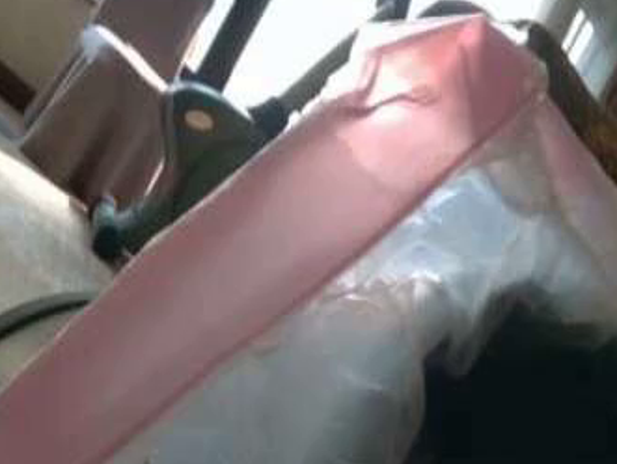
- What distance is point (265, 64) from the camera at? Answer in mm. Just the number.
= 3069
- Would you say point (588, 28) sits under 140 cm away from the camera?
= No.
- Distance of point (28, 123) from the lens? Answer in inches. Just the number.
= 93.2
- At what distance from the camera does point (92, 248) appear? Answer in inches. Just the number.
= 73.4
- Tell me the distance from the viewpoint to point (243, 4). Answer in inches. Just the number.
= 116.6
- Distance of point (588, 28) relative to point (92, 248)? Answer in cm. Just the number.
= 284.1
